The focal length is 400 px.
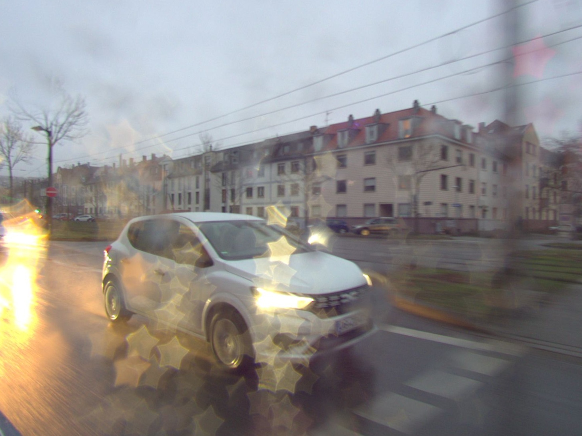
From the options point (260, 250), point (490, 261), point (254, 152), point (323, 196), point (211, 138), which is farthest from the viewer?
point (254, 152)

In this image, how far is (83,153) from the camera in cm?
2412

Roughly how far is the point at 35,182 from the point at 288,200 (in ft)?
118

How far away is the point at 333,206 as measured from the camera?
50049 mm

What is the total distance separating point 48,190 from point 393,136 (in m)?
34.1

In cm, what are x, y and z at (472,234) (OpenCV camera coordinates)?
(1830, 166, 3974)

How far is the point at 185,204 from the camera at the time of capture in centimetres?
7731

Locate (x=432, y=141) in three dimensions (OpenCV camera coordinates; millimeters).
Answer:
(14499, -7585, 40288)

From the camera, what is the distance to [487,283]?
793cm

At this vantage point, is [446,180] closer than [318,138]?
Yes

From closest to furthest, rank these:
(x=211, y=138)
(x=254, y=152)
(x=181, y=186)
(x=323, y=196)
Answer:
(x=211, y=138) → (x=323, y=196) → (x=254, y=152) → (x=181, y=186)

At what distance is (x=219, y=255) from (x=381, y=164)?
138ft

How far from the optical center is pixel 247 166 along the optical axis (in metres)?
62.5

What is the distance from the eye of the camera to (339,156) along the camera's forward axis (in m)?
49.2

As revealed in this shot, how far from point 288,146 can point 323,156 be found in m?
8.07

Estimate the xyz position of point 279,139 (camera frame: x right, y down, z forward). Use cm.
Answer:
(-187, -1251, 6518)

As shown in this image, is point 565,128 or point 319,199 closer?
point 565,128

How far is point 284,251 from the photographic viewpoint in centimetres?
532

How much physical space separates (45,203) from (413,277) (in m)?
22.9

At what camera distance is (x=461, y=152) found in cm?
4449

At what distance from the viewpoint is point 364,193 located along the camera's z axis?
46.4 metres

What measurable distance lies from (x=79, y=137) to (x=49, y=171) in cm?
278

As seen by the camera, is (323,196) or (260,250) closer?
(260,250)
